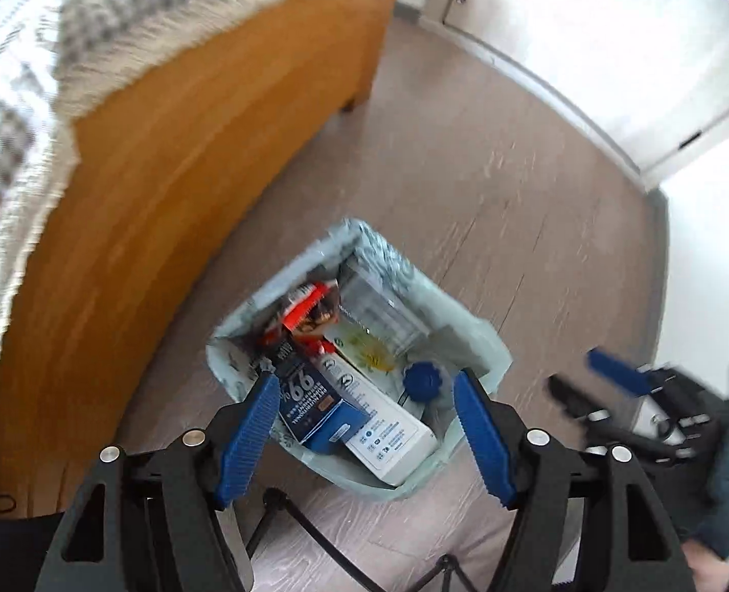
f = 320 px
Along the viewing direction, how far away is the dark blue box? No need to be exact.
about 28 cm

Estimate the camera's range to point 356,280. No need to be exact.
about 35 cm

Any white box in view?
yes

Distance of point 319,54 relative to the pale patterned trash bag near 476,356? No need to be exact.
about 42 cm

